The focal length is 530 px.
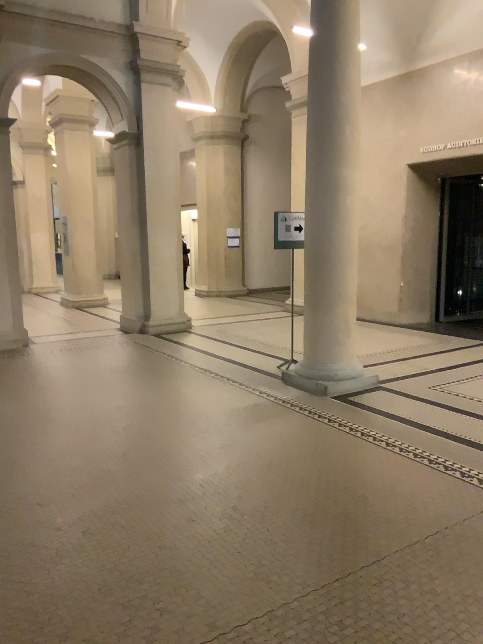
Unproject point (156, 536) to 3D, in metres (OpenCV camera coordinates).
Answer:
(-0.43, 1.13, 2.73)

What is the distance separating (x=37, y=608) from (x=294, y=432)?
233cm

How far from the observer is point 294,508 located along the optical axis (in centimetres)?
300

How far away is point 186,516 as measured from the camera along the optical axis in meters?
2.93

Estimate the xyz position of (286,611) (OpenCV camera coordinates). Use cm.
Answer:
(19, 122, 219)

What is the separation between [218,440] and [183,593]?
5.67 ft

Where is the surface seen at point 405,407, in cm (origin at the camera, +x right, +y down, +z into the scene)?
(145, 81, 470)

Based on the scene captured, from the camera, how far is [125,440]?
4.00 m

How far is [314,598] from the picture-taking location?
2270 millimetres

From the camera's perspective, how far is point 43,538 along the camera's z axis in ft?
8.95

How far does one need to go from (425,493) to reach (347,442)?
2.78 feet

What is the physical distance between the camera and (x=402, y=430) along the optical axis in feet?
13.7

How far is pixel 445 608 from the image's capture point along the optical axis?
86.9 inches

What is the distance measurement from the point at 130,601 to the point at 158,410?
8.00 feet

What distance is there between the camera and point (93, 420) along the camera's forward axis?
4402 mm

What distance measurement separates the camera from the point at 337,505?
302cm
